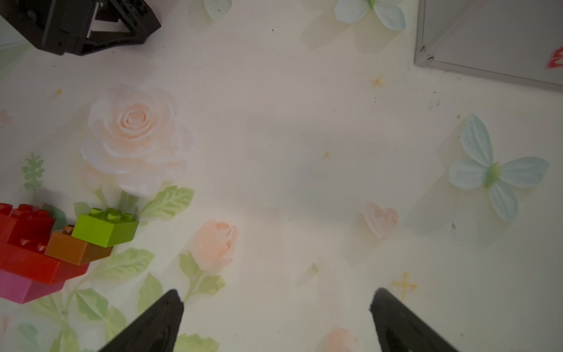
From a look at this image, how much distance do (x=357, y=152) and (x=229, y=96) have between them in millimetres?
155

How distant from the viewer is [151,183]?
20.9cm

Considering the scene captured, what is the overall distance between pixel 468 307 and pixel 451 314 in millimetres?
20

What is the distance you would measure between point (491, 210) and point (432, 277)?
99 millimetres

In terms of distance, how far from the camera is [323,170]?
217 millimetres

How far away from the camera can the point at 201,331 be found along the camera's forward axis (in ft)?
0.634

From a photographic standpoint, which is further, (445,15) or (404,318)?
(445,15)

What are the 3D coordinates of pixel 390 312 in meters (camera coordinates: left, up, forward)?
(-0.046, -0.048, 0.079)

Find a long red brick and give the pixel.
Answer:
[36,265]

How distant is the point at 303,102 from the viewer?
22.6 cm

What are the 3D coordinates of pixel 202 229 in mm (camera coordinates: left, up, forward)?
(77, -44, 205)

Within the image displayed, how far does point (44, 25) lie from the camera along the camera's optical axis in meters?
0.143

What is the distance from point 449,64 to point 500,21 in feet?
0.162

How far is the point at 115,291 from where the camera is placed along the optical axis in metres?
0.195

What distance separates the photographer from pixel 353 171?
0.715 feet

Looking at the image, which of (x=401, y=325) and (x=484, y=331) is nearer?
(x=401, y=325)

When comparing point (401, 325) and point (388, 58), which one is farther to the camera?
point (388, 58)

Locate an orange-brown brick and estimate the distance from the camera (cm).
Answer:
(76, 250), 16.8 cm

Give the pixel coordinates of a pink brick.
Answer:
[24,286]

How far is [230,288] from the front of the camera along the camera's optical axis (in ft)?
0.653
